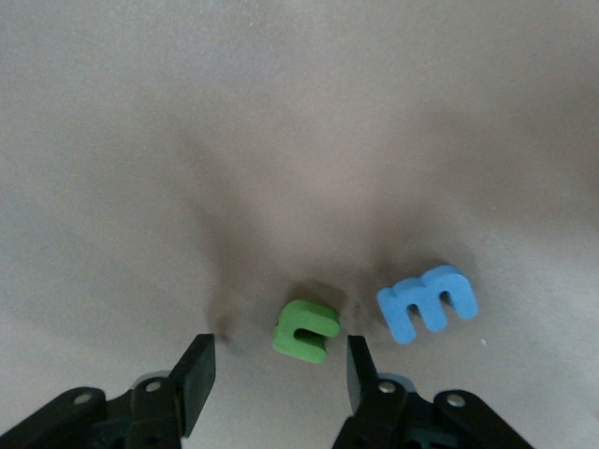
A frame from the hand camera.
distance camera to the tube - tube not visible
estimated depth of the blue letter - 0.142 m
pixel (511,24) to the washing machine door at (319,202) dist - washing machine door not visible
